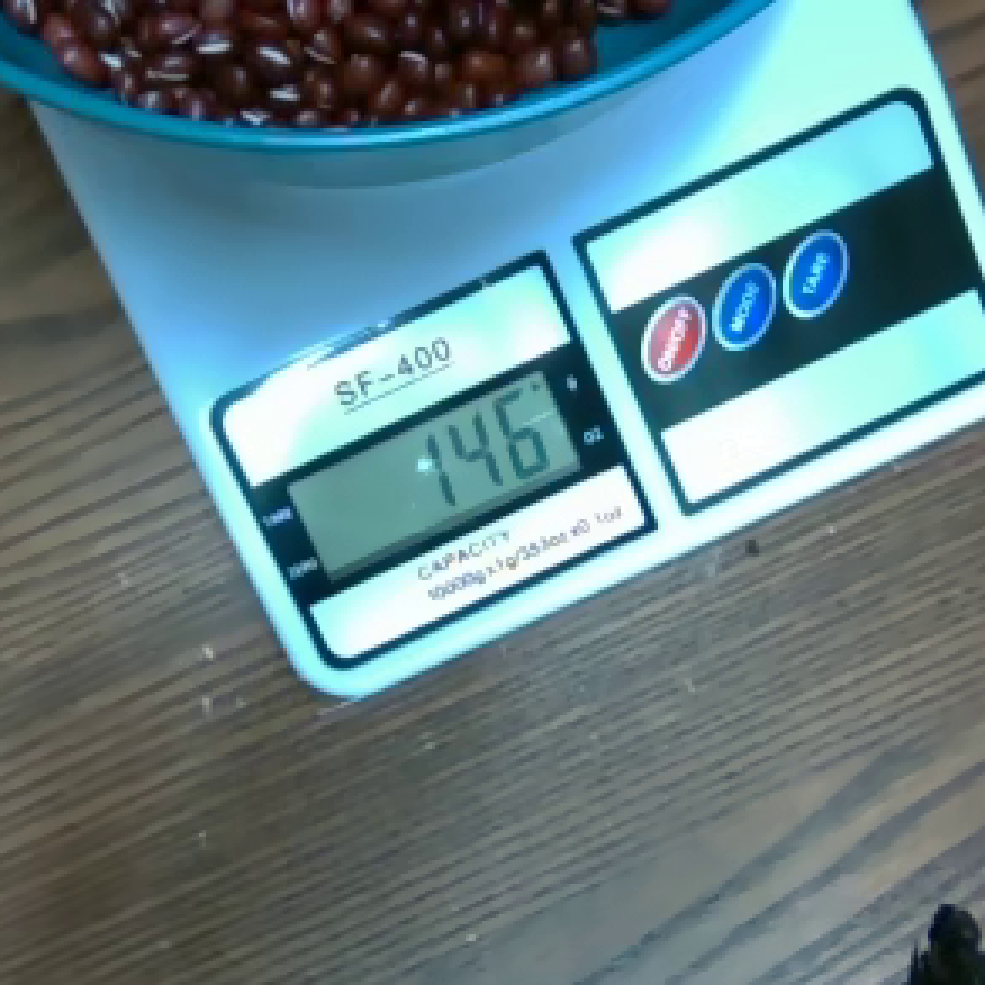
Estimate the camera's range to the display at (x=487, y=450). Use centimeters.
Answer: Approx. 20.5 cm.
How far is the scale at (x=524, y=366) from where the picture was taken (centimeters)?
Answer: Approx. 20.3 cm.
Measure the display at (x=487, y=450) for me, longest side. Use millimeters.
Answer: Approx. 52 mm.
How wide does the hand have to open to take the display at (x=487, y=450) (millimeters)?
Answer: Approx. 20 mm.
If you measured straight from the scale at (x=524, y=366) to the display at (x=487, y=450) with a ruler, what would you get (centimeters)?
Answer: Approx. 1.7 cm.
